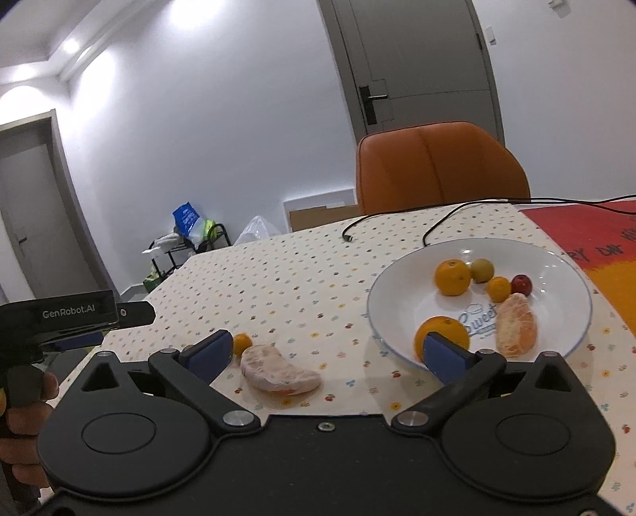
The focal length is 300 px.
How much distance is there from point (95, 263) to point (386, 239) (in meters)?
2.789

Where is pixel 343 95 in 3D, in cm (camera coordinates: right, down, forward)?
(9.3, -95.9, 150.7)

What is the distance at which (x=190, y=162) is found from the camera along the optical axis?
181.8cm

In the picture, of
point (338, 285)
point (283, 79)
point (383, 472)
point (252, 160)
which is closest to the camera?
point (383, 472)

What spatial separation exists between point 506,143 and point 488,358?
5.994 feet

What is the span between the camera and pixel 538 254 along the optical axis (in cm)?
25.8

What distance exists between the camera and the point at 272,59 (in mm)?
1451

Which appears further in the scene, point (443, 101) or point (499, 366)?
point (443, 101)

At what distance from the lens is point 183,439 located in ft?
0.148

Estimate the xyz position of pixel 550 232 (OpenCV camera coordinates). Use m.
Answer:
(0.342, -0.045, 0.358)

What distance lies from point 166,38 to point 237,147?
107.1cm

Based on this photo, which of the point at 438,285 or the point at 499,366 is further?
the point at 438,285

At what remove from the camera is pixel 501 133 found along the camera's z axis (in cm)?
142.4

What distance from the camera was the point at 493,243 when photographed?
0.995 ft

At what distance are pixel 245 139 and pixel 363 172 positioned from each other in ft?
4.465

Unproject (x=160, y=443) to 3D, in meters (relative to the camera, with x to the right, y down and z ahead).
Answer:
(-0.032, 0.035, 0.043)

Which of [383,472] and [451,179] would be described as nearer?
[383,472]

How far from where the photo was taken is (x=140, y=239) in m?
2.186

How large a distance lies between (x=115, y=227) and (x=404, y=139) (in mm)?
2587

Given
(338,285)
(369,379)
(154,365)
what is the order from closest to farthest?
(154,365) → (369,379) → (338,285)

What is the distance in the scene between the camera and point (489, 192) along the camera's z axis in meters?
0.669

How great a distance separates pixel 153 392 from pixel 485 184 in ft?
2.601

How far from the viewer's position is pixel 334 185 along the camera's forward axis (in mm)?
1763
